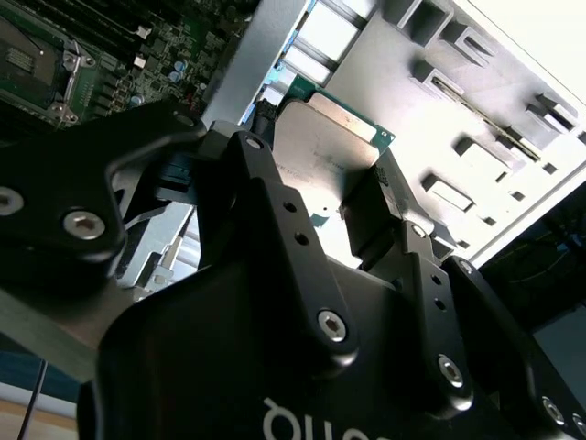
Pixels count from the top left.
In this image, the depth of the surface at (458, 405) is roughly 69mm.
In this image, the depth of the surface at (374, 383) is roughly 71mm.
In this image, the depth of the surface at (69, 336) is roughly 61mm.
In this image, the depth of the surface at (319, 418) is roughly 61mm.
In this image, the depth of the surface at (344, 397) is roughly 66mm.
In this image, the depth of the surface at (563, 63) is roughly 316mm.
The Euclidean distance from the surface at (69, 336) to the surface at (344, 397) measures 49mm.
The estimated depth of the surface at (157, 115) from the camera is 102mm.
